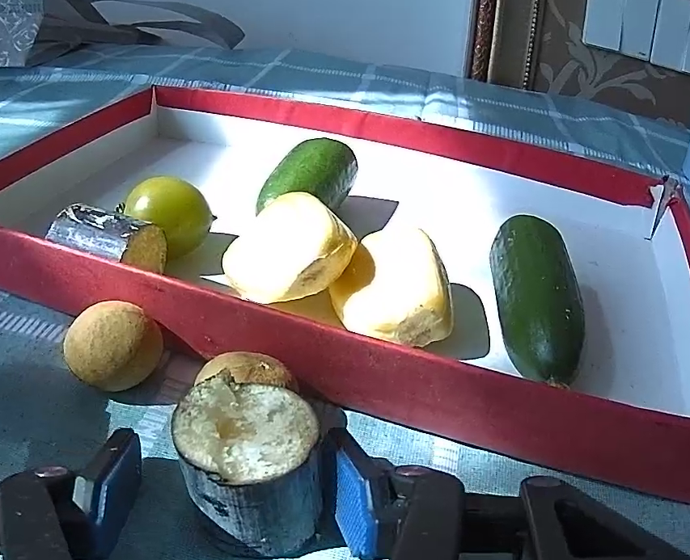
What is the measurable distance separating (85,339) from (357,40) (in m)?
0.632

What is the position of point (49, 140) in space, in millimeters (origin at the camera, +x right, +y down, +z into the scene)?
(-146, -72, 273)

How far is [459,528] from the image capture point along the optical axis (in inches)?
3.14

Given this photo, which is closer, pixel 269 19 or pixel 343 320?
pixel 343 320

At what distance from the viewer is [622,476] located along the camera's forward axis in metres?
0.165

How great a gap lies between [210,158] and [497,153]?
0.523 ft

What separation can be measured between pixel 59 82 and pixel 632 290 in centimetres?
47.1

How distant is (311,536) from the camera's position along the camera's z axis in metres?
0.146

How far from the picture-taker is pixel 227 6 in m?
0.714

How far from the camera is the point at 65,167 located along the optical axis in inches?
11.31

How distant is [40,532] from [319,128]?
0.986ft

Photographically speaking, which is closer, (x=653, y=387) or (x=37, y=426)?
(x=37, y=426)

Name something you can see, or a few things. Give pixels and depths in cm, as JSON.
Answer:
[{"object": "cut stub", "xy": [247, 473], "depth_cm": 12.7}]

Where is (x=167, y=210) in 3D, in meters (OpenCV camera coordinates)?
(-0.068, -0.027, 0.226)

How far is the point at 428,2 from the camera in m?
0.668

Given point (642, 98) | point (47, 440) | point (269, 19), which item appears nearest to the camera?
point (47, 440)

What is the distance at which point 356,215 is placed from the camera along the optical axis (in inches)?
11.43

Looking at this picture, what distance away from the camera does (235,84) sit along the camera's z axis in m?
0.484
